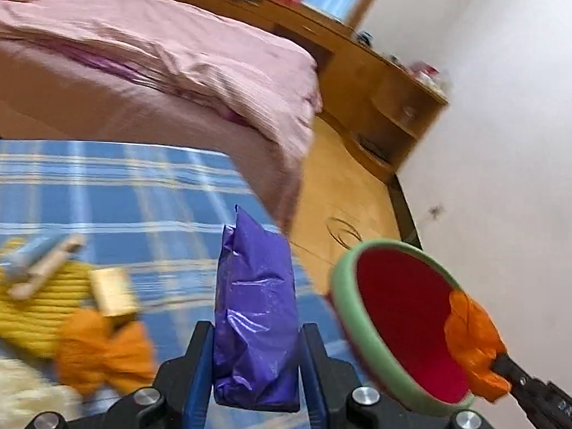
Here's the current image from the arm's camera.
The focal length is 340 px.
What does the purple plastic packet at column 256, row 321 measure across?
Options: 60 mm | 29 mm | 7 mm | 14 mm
29 mm
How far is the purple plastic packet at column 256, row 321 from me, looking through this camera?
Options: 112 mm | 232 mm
112 mm
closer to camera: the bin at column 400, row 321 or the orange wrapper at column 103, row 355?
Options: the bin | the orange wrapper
the orange wrapper
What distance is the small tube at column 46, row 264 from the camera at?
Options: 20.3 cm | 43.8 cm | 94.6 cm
20.3 cm
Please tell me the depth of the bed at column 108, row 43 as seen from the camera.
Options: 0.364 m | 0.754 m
0.754 m
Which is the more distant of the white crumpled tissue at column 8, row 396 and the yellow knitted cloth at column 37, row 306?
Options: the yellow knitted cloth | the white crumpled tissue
the yellow knitted cloth
